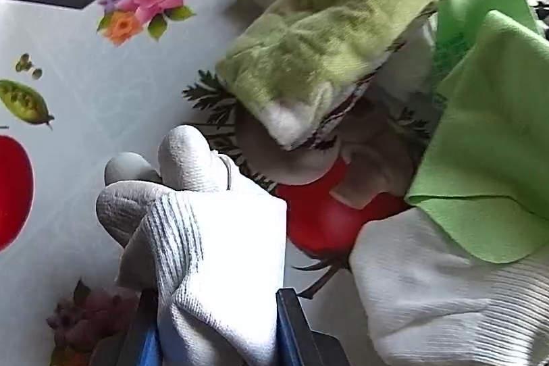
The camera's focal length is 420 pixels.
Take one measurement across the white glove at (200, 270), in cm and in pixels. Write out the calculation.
Real span ≈ 4.9 cm
Opposite edges: (119, 269), (283, 272)
Span in the image = √((283 - 119)² + (272 - 269)²) = 164 px
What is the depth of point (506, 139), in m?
0.114
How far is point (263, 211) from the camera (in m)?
0.124
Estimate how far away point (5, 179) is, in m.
0.206
